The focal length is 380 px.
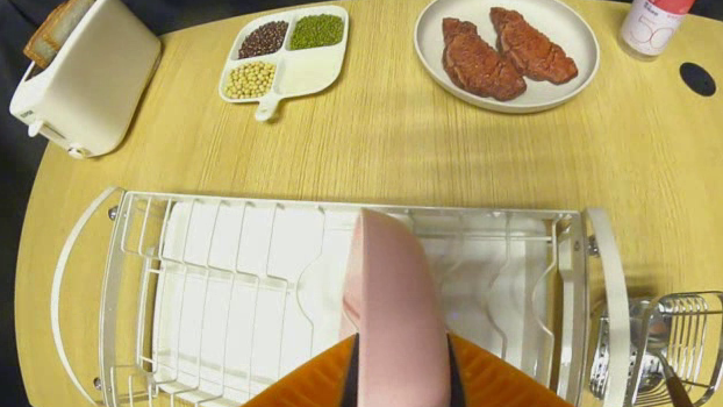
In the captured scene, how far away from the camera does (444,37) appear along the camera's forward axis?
1.144 feet

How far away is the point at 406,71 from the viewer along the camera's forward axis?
357 millimetres

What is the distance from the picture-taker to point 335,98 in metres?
0.364

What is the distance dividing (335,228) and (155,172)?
234 mm

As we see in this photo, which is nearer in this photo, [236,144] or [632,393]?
[632,393]

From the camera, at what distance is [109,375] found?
24.5 cm

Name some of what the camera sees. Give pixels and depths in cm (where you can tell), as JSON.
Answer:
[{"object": "wooden table", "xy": [388, 136], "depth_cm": 33.6}, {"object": "pink plate", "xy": [398, 333]}, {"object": "spoon", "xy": [679, 404], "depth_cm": 13.8}, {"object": "white toaster", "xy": [86, 78], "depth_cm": 32.8}, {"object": "white wire dish rack", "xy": [202, 300]}, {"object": "small wire basket", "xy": [685, 333]}]

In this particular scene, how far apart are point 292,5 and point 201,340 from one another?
0.548 meters

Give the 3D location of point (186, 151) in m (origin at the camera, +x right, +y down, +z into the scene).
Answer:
(-0.192, -0.062, 0.383)

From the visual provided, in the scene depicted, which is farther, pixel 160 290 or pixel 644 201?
pixel 160 290

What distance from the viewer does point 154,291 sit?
32.7 centimetres

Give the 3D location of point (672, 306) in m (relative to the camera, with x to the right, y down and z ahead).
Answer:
(0.223, 0.092, 0.200)

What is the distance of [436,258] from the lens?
0.918 ft

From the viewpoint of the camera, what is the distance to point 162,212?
34.6cm

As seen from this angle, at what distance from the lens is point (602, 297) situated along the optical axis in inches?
9.41

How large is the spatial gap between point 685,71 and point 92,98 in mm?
673

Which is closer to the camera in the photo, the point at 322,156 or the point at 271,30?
the point at 322,156

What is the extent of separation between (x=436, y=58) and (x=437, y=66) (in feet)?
0.040
